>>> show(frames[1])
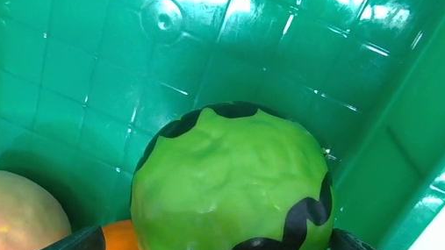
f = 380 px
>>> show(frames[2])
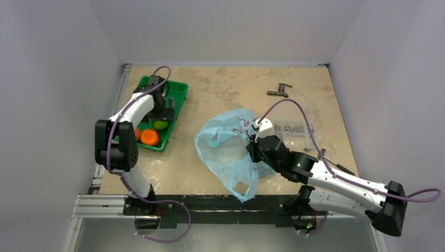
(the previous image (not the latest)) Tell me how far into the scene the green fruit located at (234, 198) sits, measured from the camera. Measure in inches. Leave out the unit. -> 4.5
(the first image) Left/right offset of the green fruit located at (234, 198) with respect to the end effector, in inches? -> right by 0.3
